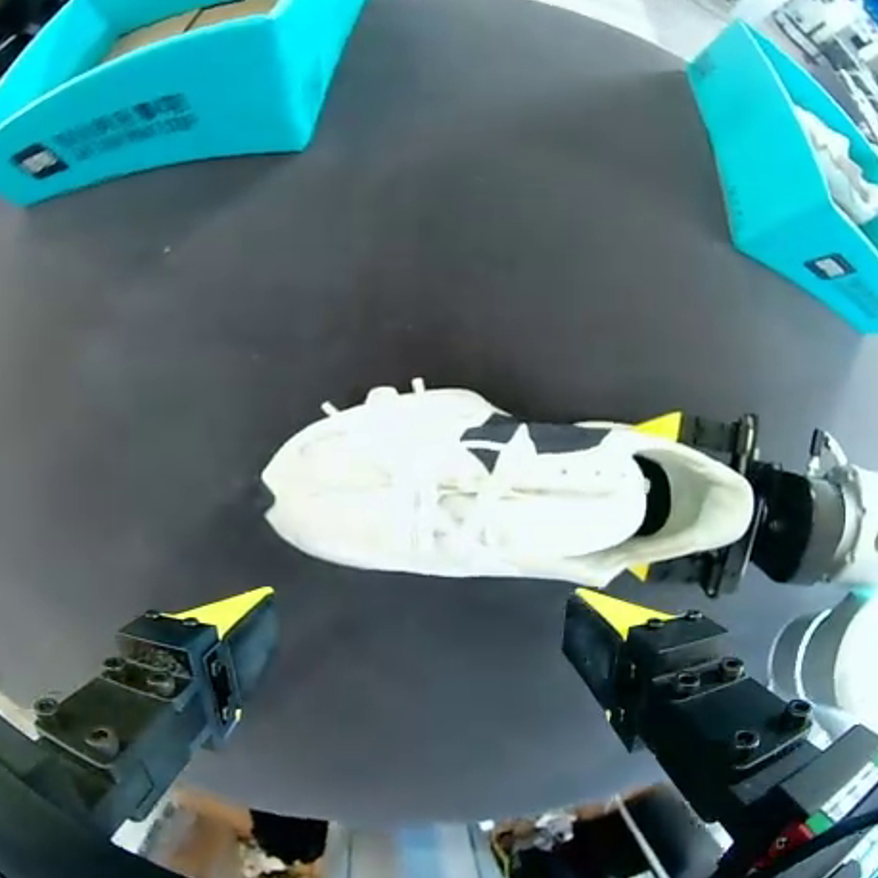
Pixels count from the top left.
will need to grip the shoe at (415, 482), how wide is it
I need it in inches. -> 3.3 in
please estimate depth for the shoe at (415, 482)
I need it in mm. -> 200 mm
